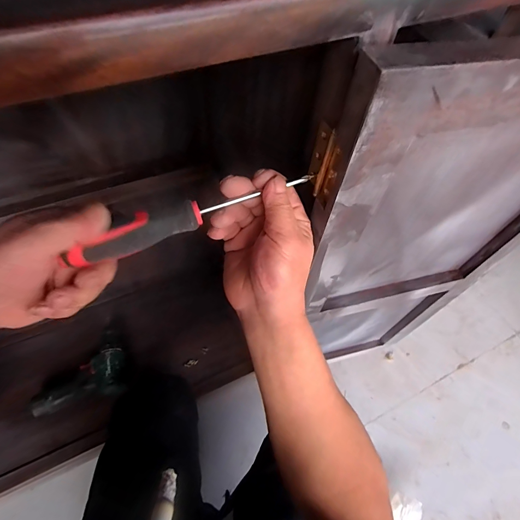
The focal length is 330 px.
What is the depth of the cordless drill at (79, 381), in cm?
75.7
